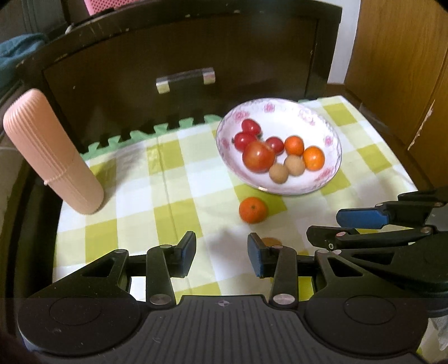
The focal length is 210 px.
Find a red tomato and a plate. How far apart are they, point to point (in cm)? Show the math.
Red tomato: pixel (259, 156), depth: about 25.9 cm
Plate: pixel (280, 118), depth: about 33.5 cm
Offset in the image plane: about 9.5 cm
Depth offset = 33.5 - 25.9 = 7.6 cm
Distance = sqrt(offset in the image plane^2 + depth offset^2) = sqrt(9.5^2 + 7.6^2) = 12.2 cm
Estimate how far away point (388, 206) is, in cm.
13.3
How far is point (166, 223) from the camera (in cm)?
26.0
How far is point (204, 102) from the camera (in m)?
0.346
